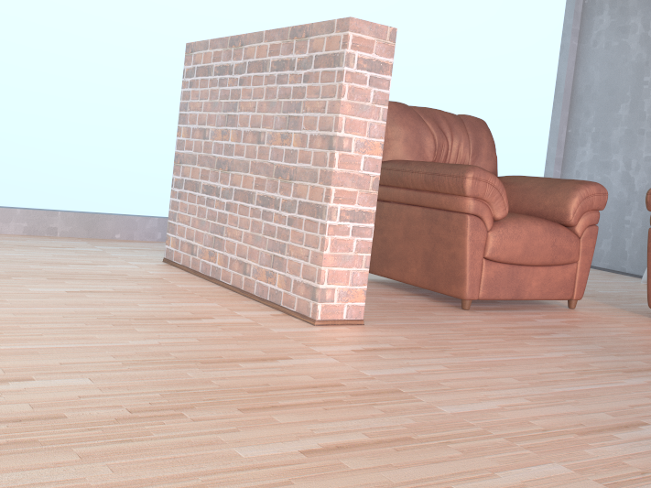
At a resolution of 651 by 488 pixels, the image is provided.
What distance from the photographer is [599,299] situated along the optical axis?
14.3 feet

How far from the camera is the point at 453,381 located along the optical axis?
2.24 metres

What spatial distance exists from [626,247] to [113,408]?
509 cm

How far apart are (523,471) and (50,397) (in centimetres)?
98

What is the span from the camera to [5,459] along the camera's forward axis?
139 centimetres

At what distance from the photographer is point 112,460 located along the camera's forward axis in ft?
4.71

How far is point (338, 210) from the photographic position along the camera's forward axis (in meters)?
2.79

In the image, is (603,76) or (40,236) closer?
(40,236)

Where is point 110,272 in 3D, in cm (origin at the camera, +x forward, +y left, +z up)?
(348, 91, -12)

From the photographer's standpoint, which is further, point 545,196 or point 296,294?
point 545,196

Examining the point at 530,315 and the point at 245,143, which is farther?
the point at 530,315

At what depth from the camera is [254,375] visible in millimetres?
2077

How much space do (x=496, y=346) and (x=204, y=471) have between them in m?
1.57

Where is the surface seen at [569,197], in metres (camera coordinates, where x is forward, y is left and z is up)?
(3.78, -1.15, 0.22)

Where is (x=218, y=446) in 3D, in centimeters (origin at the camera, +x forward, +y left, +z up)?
(155, 20, -38)

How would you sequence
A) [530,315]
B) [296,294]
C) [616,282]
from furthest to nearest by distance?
[616,282], [530,315], [296,294]

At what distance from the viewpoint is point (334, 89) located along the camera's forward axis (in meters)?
2.77

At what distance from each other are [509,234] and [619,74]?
3238 millimetres

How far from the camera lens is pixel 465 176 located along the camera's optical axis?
3372 mm

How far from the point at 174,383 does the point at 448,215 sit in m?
1.85

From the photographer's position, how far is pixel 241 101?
11.0 feet

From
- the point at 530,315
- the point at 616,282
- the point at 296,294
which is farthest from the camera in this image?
the point at 616,282

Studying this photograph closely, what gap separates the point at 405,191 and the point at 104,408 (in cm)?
226
